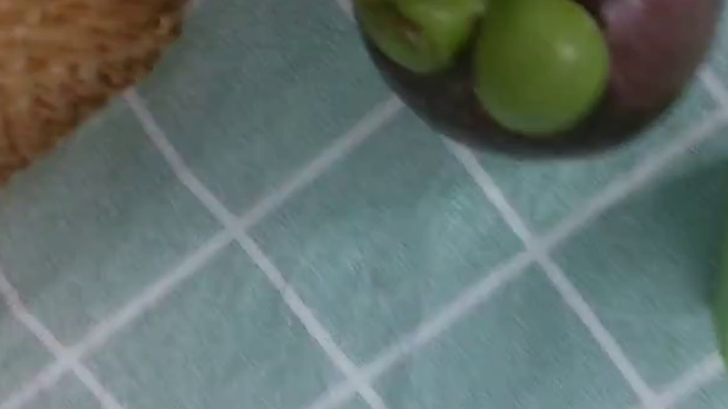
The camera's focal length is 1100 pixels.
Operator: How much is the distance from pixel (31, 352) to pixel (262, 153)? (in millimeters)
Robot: That's roughly 65mm.
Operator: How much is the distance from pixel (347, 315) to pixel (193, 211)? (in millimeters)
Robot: That's roughly 37mm.
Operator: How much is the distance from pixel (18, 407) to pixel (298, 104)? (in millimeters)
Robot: That's roughly 88mm.
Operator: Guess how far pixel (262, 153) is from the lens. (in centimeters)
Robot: About 22.4cm from the camera.
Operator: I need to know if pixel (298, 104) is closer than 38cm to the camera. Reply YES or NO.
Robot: YES
